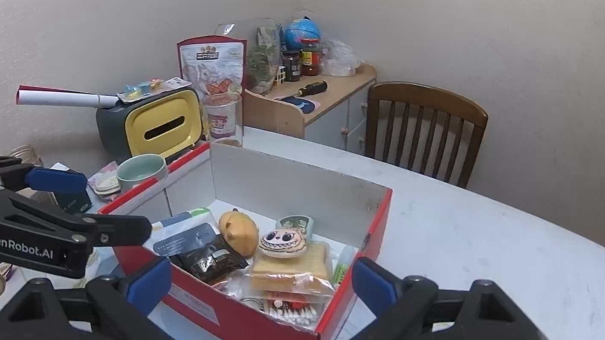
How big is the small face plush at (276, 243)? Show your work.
Actual span ≈ 5.1 cm
Edges: (259, 243), (306, 243)
Span in pixels = 306 - 259 = 47 px
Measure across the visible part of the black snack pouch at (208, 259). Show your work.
Actual span ≈ 4.4 cm
Edges: (202, 247), (218, 280)
Span in pixels = √((218 - 202)² + (280 - 247)²) = 37 px
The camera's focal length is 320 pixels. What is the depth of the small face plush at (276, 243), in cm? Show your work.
Distance from the camera = focal length · actual span / span in pixels = 320 · 5.1 / 47 = 34.7 cm
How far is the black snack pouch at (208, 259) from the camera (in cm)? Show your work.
Distance from the camera = focal length · actual span / span in pixels = 320 · 4.4 / 37 = 38.1 cm
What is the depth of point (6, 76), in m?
0.45
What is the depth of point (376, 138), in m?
1.19
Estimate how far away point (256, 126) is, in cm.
78.9
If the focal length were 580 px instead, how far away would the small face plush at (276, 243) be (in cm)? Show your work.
Distance from the camera = focal length · actual span / span in pixels = 580 · 5.1 / 47 = 62.9 cm
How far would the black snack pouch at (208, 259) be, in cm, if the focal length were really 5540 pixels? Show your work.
Distance from the camera = focal length · actual span / span in pixels = 5540 · 4.4 / 37 = 658.8 cm
